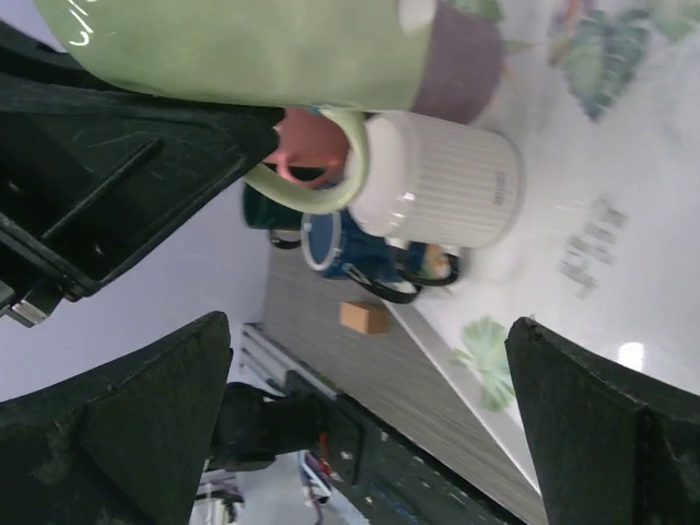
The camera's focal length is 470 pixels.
1. Looking at this photo, what's the depth of the surface at [294, 269]? Use meters.
The estimated depth of the surface at [294, 269] from the camera is 0.678 m.
2. Give me the depth of the surface at [576, 318]. Use meters.
From the lens, the surface at [576, 318] is about 0.286 m away.
3. Along the viewing direction, how far away is the surface at [580, 185]? Use meters.
Relative to the camera, the surface at [580, 185] sits at a depth of 0.288 m.
4. So how far away from us is the surface at [305, 351] in this picture? Use meters.
The surface at [305, 351] is at a depth of 0.641 m.
5. Report the depth value at the surface at [209, 47]. Use meters.
The distance from the camera to the surface at [209, 47] is 0.112 m.
